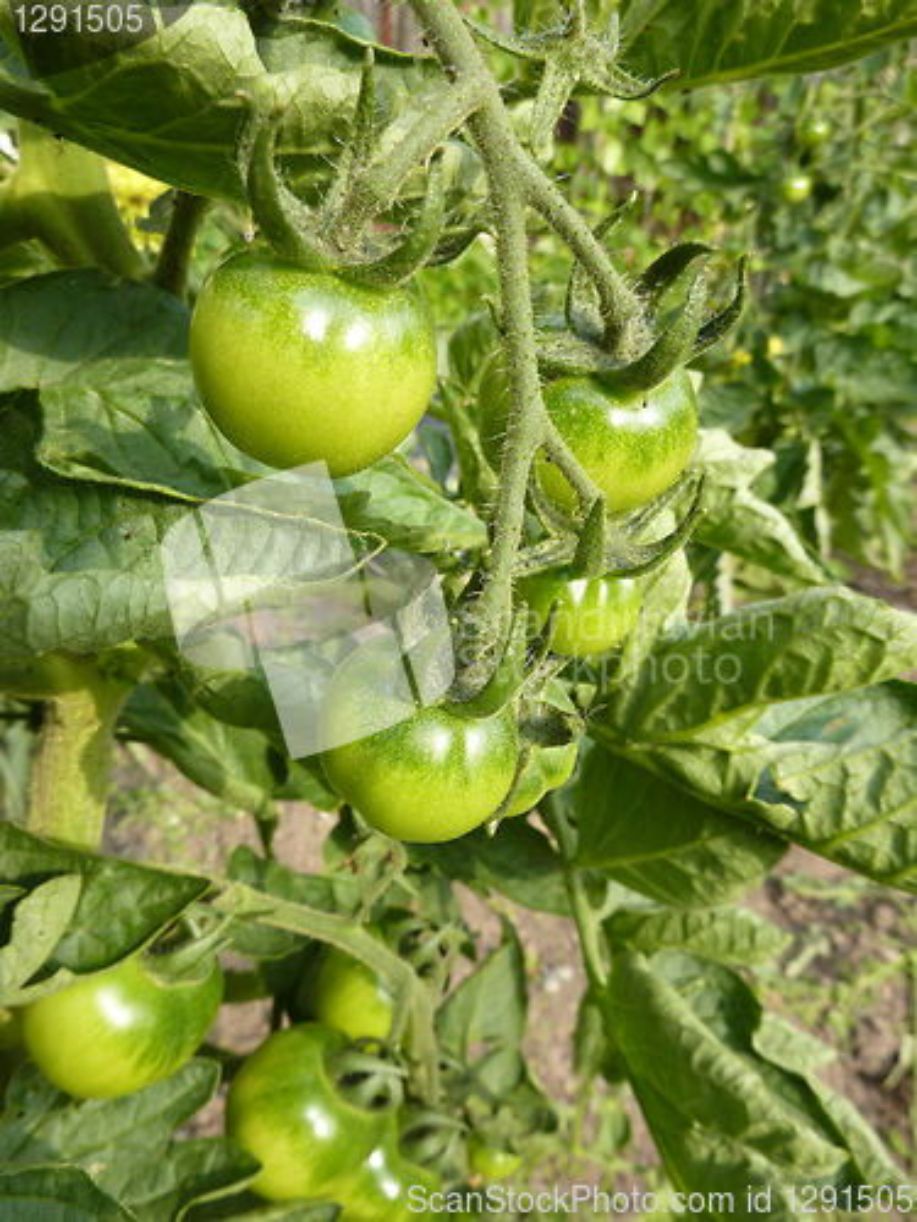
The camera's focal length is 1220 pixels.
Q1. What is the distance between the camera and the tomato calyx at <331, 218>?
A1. The camera is 8.7 inches from the tomato calyx at <331, 218>.

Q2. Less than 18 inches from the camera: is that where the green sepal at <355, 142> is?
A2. Yes

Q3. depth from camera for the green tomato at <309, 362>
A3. That's 8.6 inches.

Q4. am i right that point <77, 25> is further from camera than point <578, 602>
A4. No

